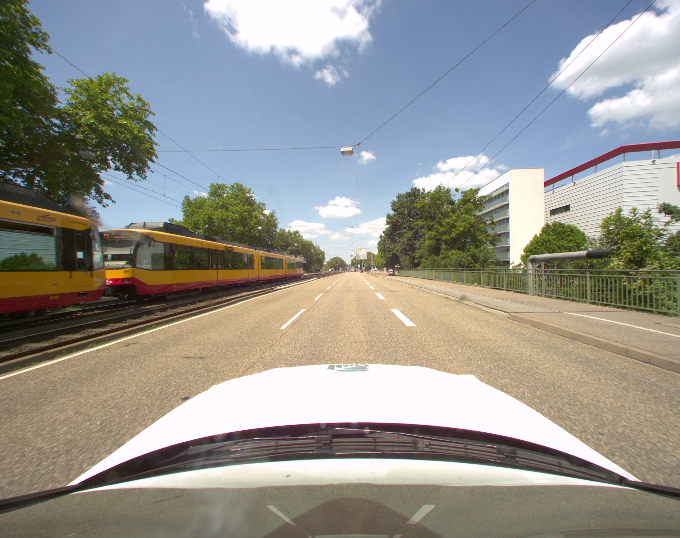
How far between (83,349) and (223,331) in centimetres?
247

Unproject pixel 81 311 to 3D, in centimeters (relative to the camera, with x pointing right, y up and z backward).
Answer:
(-875, -143, -846)

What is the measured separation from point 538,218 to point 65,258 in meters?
75.4

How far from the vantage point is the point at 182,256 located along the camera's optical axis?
13352 mm

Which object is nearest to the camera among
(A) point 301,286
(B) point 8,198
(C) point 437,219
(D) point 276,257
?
(B) point 8,198

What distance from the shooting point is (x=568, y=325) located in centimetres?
593

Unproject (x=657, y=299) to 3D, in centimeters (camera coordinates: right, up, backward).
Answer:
(900, -90, -733)

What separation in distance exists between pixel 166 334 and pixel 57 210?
5.88 m

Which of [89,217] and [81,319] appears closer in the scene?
[81,319]

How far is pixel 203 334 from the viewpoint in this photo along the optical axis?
607 centimetres

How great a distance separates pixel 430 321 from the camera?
724 cm

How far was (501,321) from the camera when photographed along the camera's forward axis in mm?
7201

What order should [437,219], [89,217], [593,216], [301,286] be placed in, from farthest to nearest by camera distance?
1. [593,216]
2. [437,219]
3. [301,286]
4. [89,217]

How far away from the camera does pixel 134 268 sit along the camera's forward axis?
38.3 ft

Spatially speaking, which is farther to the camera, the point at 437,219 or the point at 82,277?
the point at 437,219

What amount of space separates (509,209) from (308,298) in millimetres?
65125

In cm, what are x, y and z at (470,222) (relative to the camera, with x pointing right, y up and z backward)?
(1581, 563, -3201)

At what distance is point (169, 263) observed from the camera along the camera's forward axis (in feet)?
41.3

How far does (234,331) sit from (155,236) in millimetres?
9004

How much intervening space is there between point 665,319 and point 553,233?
3769 cm

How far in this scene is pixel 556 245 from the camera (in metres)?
35.1

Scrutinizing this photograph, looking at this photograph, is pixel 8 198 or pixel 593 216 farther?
pixel 593 216

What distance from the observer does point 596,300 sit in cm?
862
